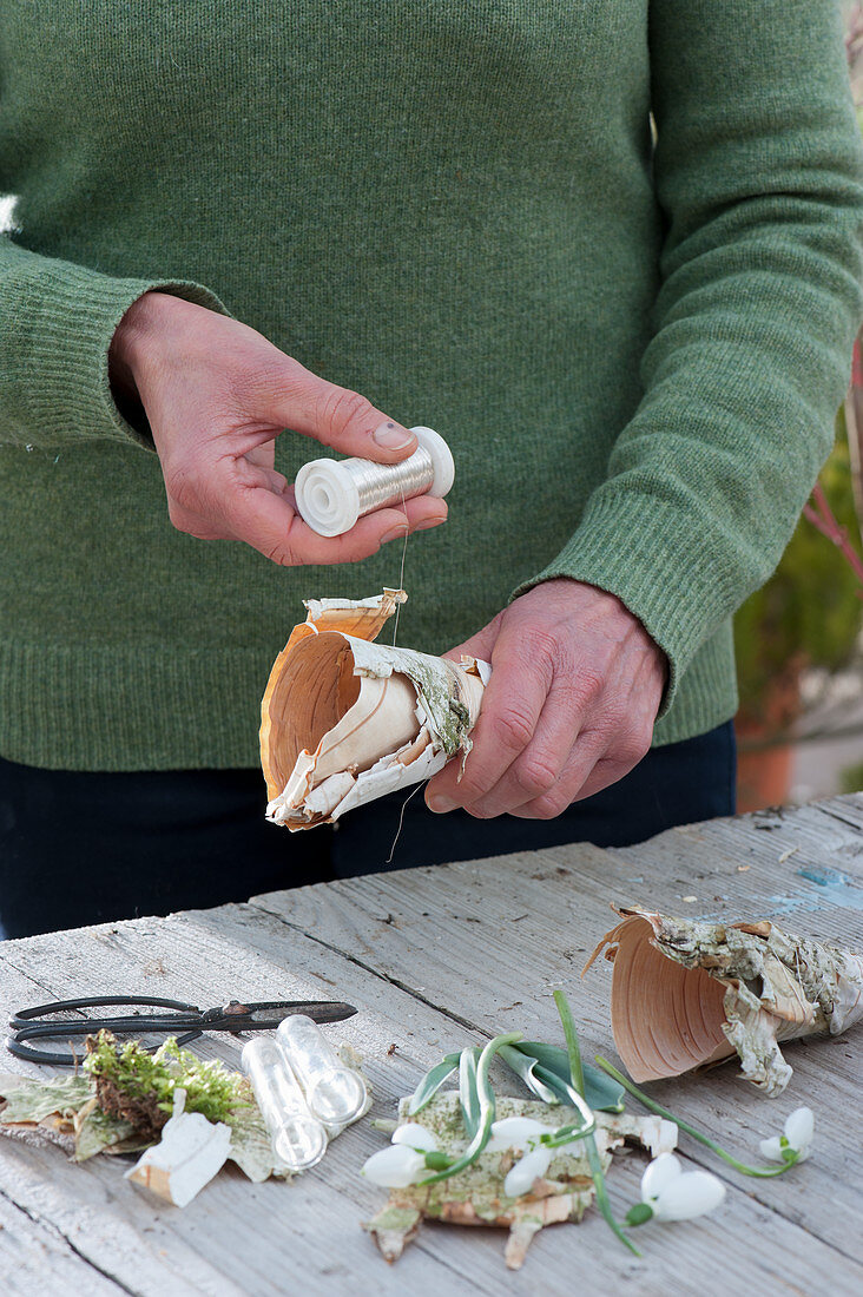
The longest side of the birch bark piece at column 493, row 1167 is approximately 5 inches.
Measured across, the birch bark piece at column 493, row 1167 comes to 3 inches.
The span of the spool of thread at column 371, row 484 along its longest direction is 3 inches.
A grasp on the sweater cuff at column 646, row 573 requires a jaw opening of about 4 inches.
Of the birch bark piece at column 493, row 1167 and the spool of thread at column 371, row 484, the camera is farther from the spool of thread.
